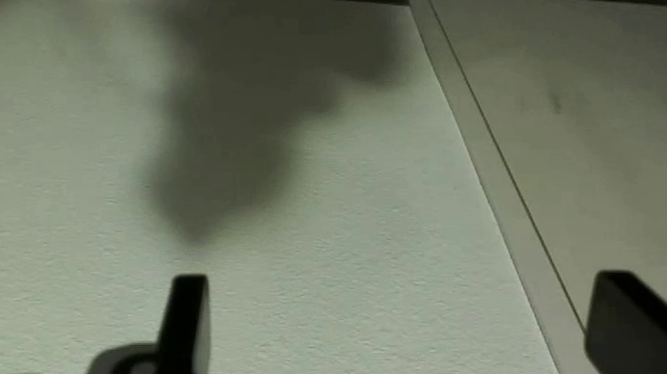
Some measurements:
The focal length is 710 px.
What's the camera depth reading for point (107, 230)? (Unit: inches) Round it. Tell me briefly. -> Estimated at 25 inches.
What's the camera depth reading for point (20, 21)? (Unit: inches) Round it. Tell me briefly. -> Estimated at 35 inches.
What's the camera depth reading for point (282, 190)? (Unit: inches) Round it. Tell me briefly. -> Estimated at 29 inches.
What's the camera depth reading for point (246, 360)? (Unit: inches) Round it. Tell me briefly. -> Estimated at 23 inches.
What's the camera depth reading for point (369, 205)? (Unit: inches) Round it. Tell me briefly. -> Estimated at 30 inches.
